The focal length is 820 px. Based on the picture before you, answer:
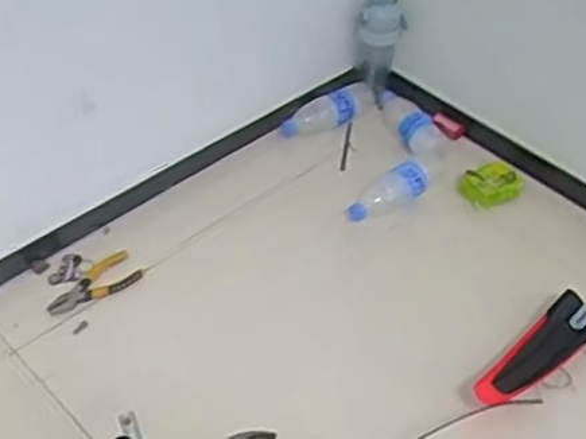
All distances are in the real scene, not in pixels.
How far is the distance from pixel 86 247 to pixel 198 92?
0.333 metres

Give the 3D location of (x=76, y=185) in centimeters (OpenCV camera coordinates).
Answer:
(-34.8, -5.5, 130.6)

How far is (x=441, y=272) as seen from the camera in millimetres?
1441

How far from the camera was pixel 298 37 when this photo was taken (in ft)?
4.864

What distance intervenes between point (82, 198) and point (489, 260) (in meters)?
0.693

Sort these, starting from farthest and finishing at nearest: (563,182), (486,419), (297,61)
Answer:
(297,61) → (563,182) → (486,419)

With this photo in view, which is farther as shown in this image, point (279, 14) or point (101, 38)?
point (279, 14)

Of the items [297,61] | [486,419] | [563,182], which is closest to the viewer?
[486,419]

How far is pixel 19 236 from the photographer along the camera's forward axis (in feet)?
4.068

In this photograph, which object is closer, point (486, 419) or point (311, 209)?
point (486, 419)

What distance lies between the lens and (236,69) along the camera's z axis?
146.1 centimetres

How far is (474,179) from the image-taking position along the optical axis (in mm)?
1419

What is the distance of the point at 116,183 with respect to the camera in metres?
1.372

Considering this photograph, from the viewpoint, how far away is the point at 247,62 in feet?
4.813

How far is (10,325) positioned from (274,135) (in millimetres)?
592

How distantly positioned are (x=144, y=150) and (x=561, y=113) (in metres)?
0.830

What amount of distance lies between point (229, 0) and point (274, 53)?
0.130 meters

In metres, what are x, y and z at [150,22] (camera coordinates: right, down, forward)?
(-0.235, -0.325, 1.342)

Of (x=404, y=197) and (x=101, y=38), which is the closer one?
(x=101, y=38)

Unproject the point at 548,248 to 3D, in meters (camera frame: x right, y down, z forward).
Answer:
(0.419, 0.047, 1.348)

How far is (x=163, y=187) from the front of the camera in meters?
1.452

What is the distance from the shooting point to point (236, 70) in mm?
1461

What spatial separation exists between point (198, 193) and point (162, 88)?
20.9 cm
